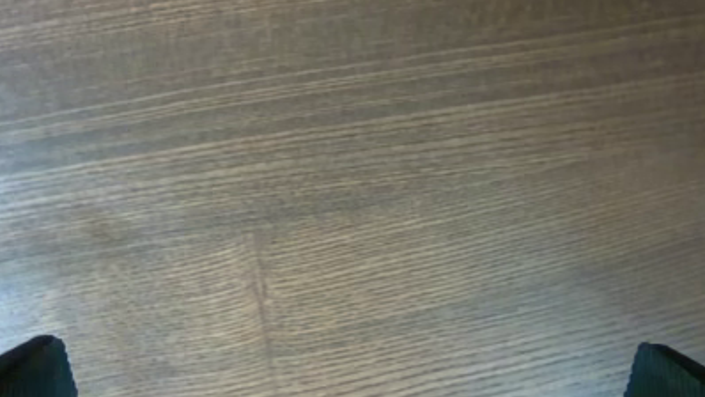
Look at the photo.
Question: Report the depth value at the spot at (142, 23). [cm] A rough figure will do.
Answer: 27 cm

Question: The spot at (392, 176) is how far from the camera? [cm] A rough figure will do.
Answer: 27 cm

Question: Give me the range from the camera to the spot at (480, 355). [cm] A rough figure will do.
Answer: 27 cm

